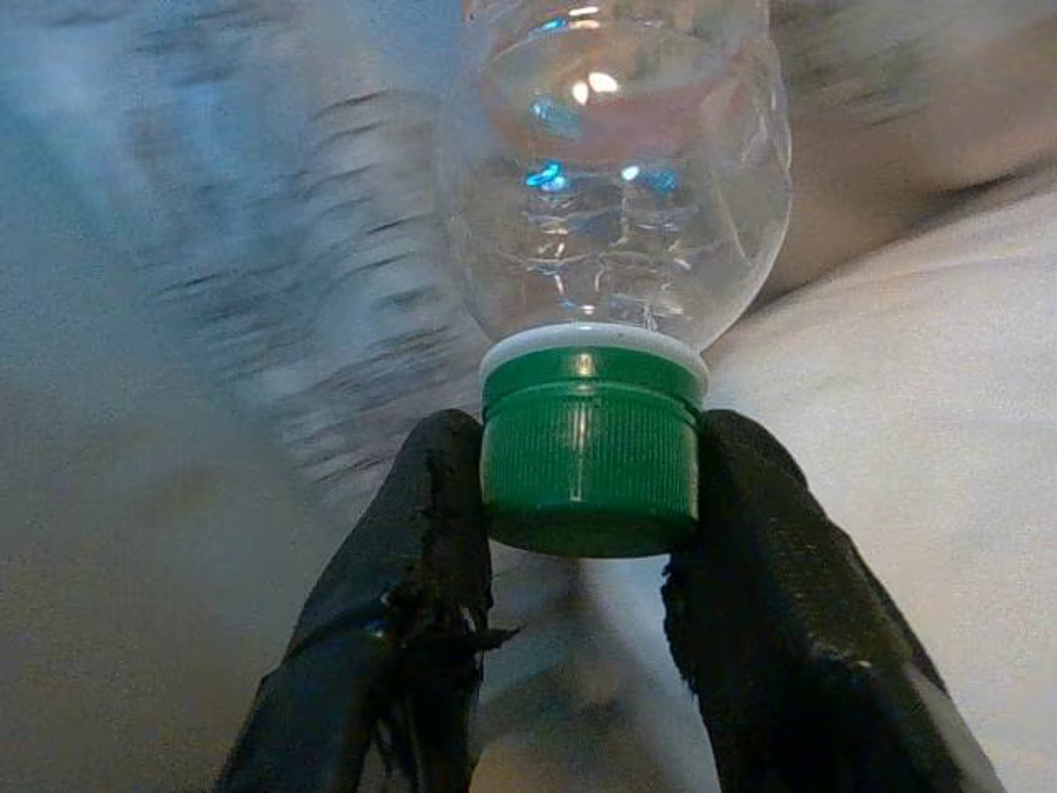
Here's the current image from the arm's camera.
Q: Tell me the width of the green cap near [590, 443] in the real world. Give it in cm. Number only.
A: 2.7
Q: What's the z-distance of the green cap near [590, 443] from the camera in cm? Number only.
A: 7.5
